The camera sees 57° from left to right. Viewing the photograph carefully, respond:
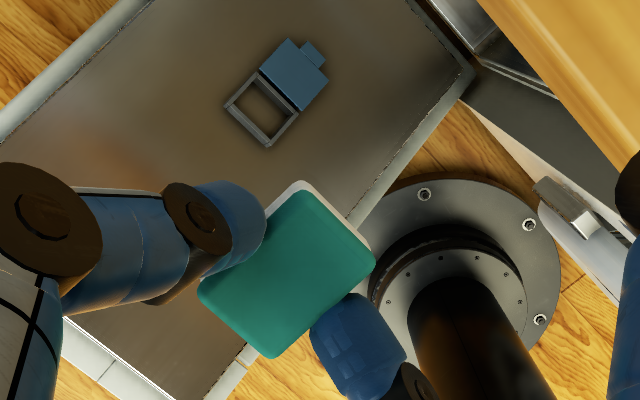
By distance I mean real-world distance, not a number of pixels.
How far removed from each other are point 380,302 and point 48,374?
1044 millimetres

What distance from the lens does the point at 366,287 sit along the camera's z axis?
3.856ft

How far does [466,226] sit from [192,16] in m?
0.644

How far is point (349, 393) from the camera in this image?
0.440ft

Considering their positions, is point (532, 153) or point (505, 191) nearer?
point (532, 153)

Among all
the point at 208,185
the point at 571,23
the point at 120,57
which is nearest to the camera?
the point at 208,185

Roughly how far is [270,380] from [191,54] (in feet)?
2.600

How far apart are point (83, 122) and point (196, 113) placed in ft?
0.448

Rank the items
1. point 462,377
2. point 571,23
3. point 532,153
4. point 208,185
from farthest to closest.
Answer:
point 462,377 > point 532,153 > point 571,23 > point 208,185

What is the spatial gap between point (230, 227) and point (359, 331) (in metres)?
0.042

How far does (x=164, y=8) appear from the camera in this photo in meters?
0.753

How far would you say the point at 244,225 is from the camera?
0.382ft

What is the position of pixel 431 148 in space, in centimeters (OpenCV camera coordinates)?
(21.2, -9.8, 112.9)

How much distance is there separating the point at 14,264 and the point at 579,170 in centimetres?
57.1

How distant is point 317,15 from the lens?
83.4cm

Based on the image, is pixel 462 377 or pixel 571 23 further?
pixel 462 377

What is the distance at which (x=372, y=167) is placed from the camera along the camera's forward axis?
859 millimetres

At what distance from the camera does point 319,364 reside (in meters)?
1.288

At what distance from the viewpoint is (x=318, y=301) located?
136mm

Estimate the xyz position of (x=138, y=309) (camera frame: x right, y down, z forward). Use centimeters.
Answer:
(-22.3, 13.4, 72.8)

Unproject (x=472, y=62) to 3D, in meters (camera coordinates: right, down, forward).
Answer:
(0.269, -0.243, 1.047)

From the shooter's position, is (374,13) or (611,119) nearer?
(611,119)

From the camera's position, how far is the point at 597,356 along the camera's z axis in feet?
4.266
